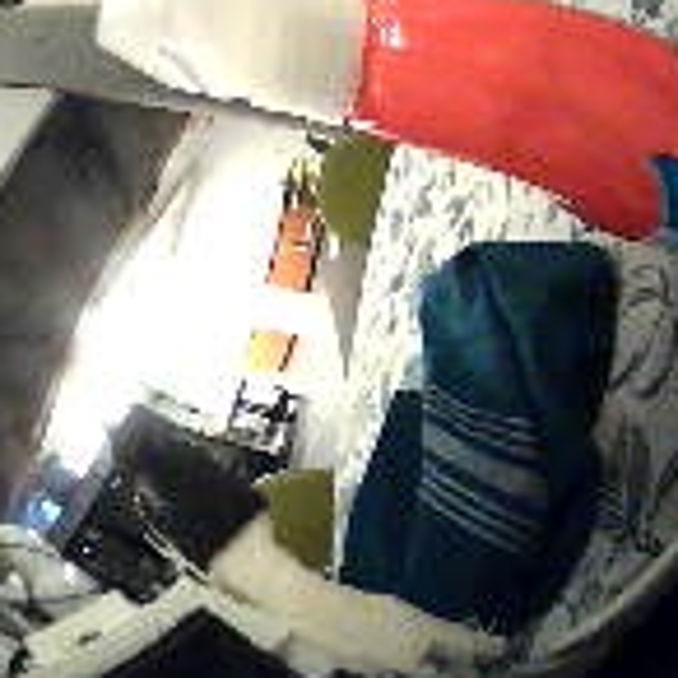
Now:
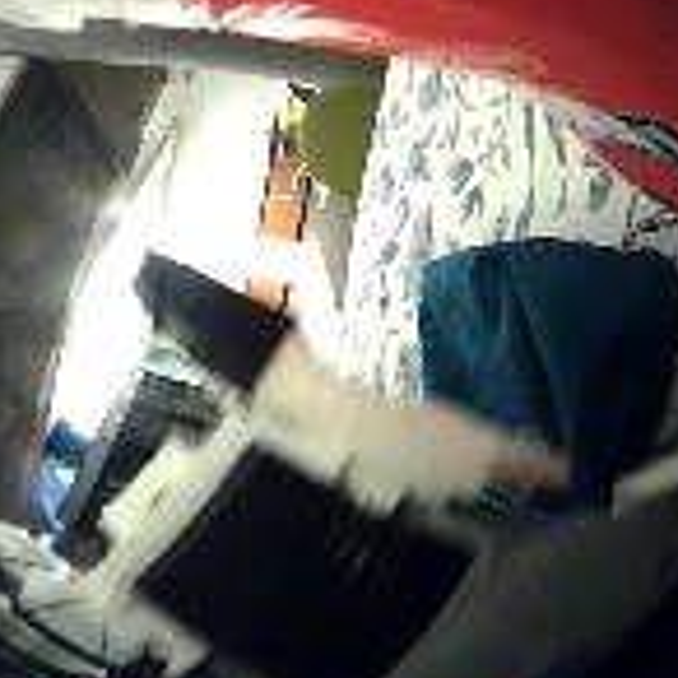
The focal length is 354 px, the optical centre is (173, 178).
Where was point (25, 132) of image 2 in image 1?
[51, 165]
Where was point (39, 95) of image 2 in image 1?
[67, 131]
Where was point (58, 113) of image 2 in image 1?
[82, 150]
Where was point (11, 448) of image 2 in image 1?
[2, 474]
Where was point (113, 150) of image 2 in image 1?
[133, 187]
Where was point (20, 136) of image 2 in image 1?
[46, 169]
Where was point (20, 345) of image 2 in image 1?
[24, 372]
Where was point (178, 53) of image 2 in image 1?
[205, 100]
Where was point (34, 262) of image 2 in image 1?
[46, 291]
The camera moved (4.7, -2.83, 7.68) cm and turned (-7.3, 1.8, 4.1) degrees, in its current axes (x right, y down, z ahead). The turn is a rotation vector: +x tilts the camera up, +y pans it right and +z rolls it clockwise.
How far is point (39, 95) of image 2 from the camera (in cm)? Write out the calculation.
Same point in image 1: (67, 131)
Lens distortion: small
Without the rotation = (67, 131) rotated by (7.3, -1.8, -4.1) degrees = (47, 92)
Disparity in x = 47 - 39 = 8 px, too small to triangulate
Depth: about 210.0 cm
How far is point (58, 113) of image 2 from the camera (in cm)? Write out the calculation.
Same point in image 1: (82, 150)
Lens distortion: small
Without the rotation = (82, 150) rotated by (7.3, -1.8, -4.1) degrees = (65, 111)
Disparity in x = 65 - 58 = 7 px, too small to triangulate
Depth: about 229.4 cm
